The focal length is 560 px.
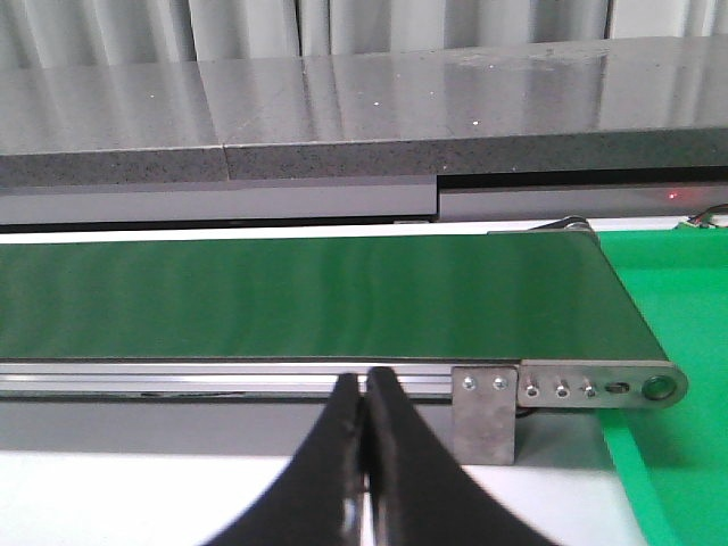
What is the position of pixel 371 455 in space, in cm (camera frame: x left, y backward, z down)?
(-0.2, -9.0, 3.1)

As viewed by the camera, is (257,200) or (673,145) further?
(257,200)

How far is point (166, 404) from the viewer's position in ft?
1.25

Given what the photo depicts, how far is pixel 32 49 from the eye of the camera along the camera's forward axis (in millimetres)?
1261

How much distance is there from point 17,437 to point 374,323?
9.66 inches

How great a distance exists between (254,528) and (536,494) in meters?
0.28

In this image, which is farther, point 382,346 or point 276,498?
point 382,346

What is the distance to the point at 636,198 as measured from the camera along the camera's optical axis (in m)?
0.59

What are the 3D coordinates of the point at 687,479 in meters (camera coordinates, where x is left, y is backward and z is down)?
(-0.175, -0.301, 0.117)

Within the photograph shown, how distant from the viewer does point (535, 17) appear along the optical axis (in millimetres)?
1146

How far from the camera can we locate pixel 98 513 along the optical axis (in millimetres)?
310

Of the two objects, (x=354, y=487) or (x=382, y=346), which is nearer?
(x=354, y=487)

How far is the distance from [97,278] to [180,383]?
0.437ft

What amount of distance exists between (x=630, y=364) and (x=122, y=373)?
10.66 inches

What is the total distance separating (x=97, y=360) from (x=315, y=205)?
34.0 centimetres

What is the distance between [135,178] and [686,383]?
0.54m

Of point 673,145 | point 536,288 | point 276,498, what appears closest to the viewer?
point 276,498

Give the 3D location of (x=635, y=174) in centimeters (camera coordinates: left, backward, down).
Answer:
(-28.4, -58.3, -8.8)

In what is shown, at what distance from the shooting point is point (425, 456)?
8.0 cm

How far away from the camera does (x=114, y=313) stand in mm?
358

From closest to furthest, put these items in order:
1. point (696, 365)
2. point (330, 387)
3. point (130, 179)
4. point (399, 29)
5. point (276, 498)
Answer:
point (276, 498)
point (330, 387)
point (696, 365)
point (130, 179)
point (399, 29)

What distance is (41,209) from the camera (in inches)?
25.56

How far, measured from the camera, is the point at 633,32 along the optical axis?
108.8 centimetres
